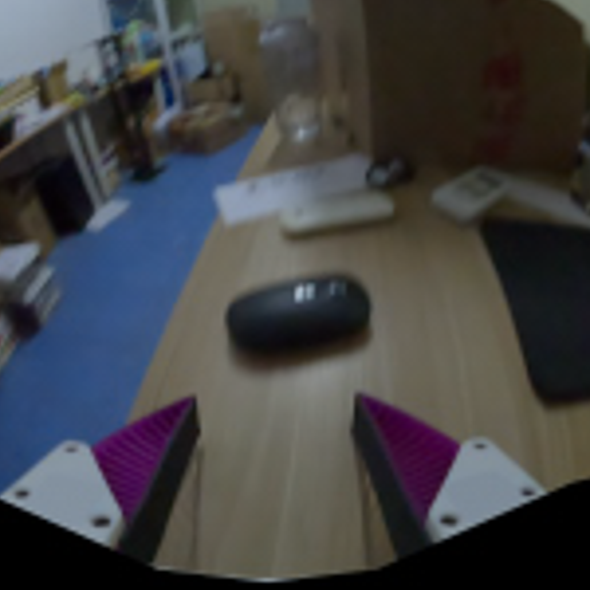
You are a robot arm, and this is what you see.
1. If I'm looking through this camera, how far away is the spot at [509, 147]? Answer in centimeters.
I'd say 40.3cm.
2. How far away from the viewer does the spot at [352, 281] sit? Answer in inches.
About 9.8in.
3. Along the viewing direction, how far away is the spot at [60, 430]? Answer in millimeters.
Depth: 901mm.
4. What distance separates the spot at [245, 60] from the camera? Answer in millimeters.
2514mm or so.
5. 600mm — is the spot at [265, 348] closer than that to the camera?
yes
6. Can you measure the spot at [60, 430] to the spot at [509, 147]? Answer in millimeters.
Just about 1398mm.
